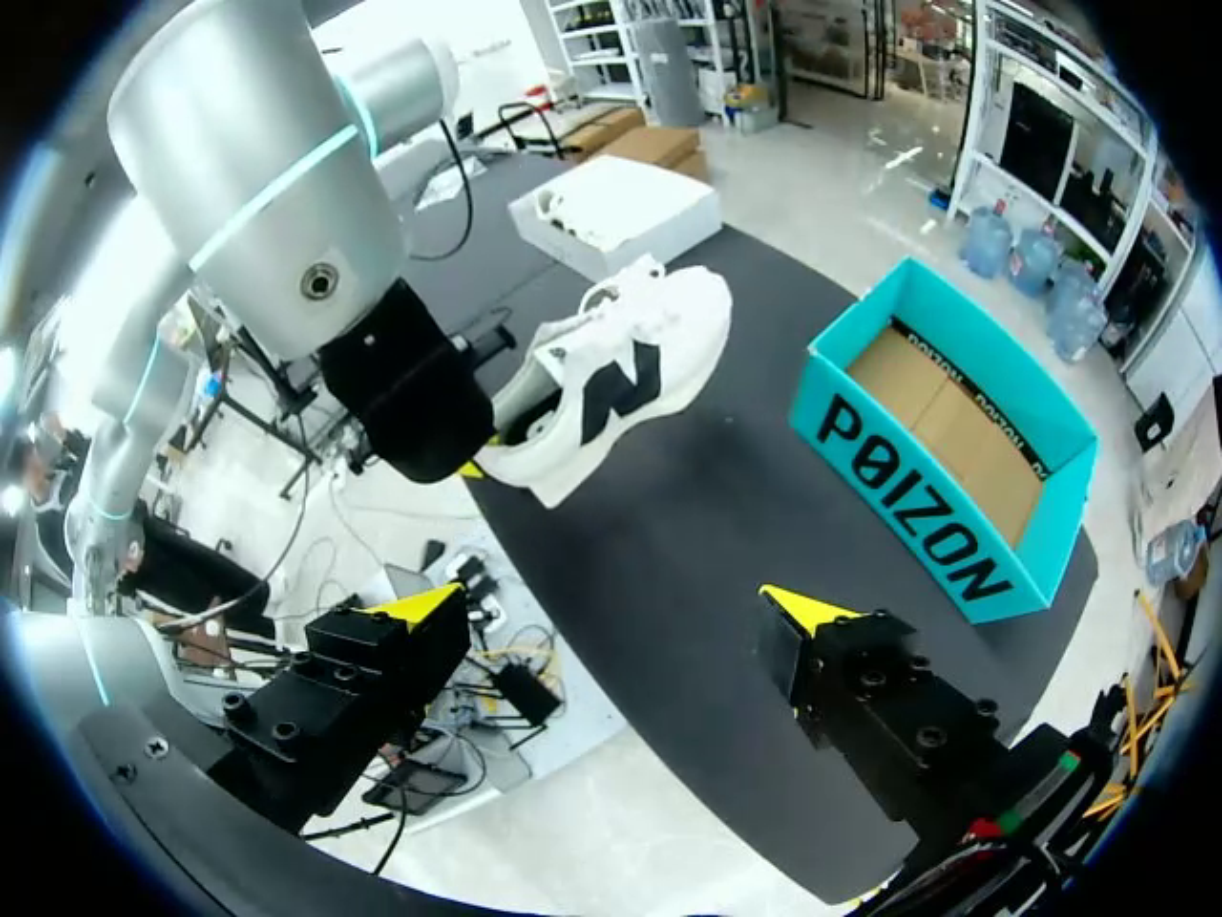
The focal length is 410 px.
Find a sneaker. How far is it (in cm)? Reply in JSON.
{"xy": [613, 367], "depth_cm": 32.5}
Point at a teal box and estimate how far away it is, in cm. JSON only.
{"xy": [944, 535], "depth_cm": 32.9}
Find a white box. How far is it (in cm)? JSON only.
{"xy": [617, 209], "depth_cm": 71.2}
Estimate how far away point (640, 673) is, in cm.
42.8
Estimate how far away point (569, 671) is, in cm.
103.3
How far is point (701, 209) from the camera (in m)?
0.655
